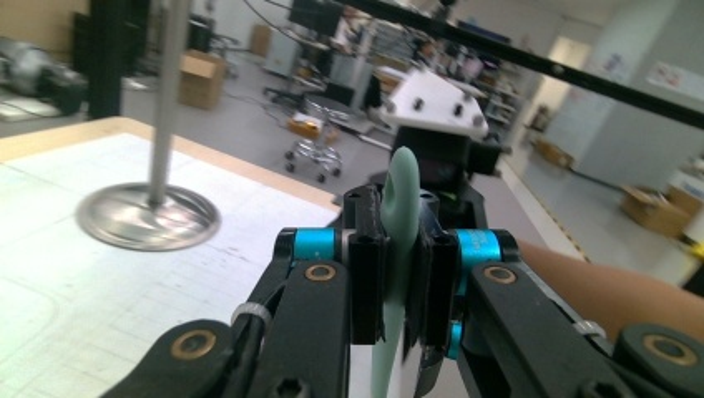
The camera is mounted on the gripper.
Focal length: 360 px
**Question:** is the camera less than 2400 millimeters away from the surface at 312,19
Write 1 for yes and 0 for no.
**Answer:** 0

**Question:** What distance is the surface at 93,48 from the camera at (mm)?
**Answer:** 1178 millimeters

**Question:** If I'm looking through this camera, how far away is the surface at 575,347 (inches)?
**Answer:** 2.0 inches

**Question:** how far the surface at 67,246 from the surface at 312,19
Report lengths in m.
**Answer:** 3.558 meters

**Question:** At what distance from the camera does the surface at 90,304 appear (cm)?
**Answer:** 29.2 centimeters

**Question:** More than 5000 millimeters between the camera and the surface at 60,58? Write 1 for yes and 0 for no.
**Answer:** 0

